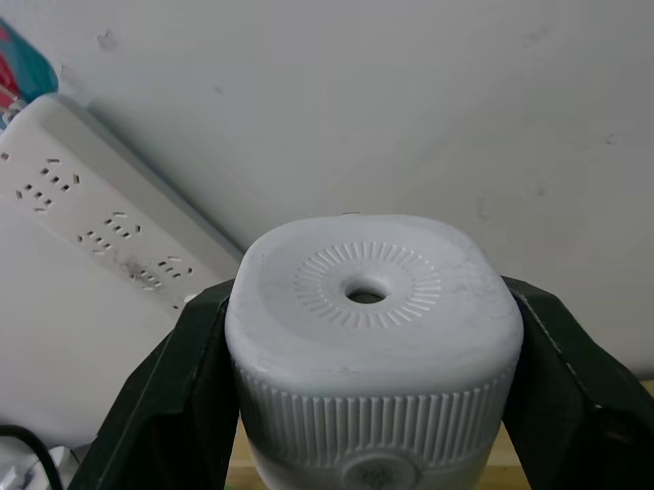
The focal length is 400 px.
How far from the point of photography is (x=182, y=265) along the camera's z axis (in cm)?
27.1

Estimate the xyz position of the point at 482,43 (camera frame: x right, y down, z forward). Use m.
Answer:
(0.067, -0.086, 0.169)

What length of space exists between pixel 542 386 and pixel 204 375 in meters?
0.056

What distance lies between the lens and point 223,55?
0.190 meters

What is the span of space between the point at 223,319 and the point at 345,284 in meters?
0.025

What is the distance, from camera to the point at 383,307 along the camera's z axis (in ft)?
0.241

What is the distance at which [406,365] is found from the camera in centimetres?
6.1

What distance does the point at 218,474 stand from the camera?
0.067 meters

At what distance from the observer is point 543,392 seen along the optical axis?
6.6cm

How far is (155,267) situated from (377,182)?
0.163m

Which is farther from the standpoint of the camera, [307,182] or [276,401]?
[307,182]

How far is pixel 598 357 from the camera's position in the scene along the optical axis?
0.204 feet

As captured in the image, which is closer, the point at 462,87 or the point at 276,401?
the point at 276,401

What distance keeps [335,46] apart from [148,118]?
112 millimetres

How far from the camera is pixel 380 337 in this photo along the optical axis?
6.6 cm

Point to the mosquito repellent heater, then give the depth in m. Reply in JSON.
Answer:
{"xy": [372, 337], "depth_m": 0.066}

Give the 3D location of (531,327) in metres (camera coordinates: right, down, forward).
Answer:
(0.036, 0.015, 0.071)

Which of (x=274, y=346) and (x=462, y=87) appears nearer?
(x=274, y=346)
